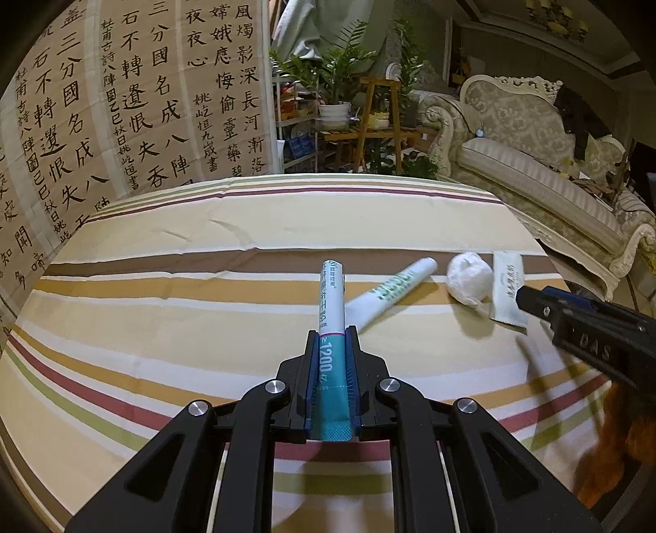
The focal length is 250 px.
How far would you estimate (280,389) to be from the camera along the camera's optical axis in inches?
2.90

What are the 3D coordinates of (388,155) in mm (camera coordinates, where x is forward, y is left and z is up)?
(1286, -327, 679)

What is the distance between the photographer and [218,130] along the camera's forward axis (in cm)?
72.1

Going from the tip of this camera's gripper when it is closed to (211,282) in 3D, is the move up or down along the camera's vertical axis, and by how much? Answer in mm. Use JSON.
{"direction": "up", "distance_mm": 29}

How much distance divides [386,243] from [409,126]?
4.003 feet

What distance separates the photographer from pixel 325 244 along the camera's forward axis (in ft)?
0.762

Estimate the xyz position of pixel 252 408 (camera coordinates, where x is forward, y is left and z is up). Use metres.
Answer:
(0.064, 0.023, -0.039)

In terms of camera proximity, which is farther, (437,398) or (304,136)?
(304,136)

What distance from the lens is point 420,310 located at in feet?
0.588

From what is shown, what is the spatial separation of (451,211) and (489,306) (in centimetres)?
15.0

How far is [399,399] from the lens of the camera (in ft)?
0.225

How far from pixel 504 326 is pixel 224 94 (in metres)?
0.976

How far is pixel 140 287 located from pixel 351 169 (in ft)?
4.165

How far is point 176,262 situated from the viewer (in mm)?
217

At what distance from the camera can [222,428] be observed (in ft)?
0.201

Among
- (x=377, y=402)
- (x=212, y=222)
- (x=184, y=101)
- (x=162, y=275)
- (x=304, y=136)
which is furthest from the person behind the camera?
(x=304, y=136)

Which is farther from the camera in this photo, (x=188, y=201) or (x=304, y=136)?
(x=304, y=136)

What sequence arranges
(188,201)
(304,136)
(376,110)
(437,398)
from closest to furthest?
(437,398) → (188,201) → (376,110) → (304,136)

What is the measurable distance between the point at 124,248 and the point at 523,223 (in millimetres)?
1776

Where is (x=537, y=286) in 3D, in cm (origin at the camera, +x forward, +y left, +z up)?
(19.3, -21.2, -1.1)

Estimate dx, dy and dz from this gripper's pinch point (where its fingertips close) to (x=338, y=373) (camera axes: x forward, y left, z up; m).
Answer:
(-0.032, -0.003, -0.006)

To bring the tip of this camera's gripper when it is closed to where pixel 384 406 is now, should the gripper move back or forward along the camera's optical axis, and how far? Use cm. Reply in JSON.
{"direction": "back", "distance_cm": 5.9}

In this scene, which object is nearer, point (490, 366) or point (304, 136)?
point (490, 366)

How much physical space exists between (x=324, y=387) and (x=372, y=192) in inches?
10.63

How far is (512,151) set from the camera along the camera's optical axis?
1135mm

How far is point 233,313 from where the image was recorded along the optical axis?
0.177 m

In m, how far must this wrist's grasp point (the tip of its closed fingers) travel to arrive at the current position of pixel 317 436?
0.055
